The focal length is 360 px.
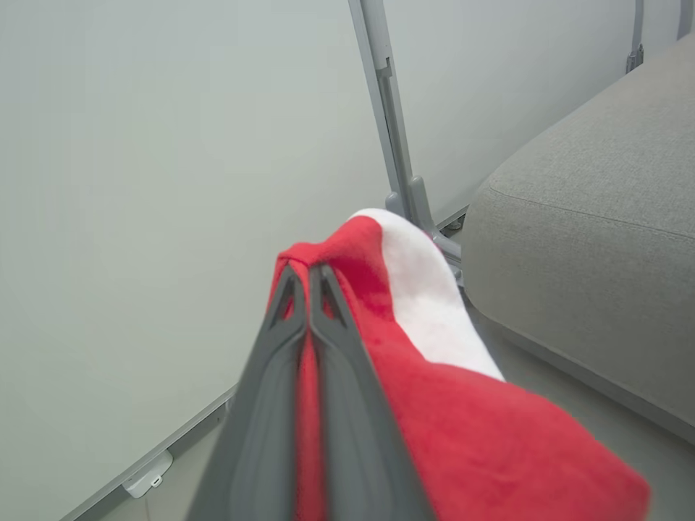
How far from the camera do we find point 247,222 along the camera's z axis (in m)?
0.600

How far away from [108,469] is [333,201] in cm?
63.5

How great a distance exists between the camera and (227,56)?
1.616 feet

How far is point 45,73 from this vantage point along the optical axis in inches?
14.64

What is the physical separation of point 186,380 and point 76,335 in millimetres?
205

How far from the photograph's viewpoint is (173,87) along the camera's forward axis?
0.462 m

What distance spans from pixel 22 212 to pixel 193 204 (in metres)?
0.216

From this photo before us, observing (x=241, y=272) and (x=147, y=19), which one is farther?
(x=241, y=272)

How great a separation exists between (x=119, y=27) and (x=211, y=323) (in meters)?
0.462

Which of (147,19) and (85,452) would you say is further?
(85,452)

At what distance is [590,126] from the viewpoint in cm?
53.2

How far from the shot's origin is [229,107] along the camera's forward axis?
0.518 m

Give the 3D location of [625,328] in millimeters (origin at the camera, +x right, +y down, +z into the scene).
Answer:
(311, 77, 417)

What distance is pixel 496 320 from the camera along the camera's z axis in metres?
0.598

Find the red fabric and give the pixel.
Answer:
[433,405]

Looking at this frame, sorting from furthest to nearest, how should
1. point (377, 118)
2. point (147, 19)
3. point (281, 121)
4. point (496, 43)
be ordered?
point (496, 43), point (377, 118), point (281, 121), point (147, 19)

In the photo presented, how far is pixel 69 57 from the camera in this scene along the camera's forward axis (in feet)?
1.250

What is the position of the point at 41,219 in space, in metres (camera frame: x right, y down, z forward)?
(-0.395, -0.053, 0.416)
